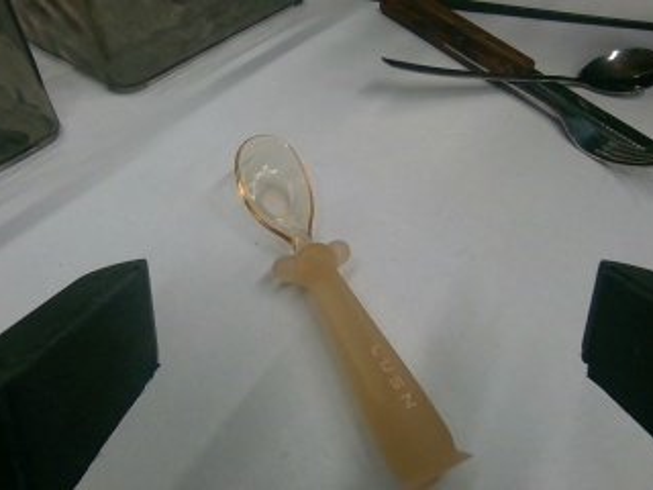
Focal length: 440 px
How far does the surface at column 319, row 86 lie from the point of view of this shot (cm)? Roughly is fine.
23 cm

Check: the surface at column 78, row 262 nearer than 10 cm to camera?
no

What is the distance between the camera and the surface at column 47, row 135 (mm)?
179 mm

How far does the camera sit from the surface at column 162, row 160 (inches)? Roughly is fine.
7 in

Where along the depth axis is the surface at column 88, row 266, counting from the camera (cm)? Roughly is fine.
15 cm

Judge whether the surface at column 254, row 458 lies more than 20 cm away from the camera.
no

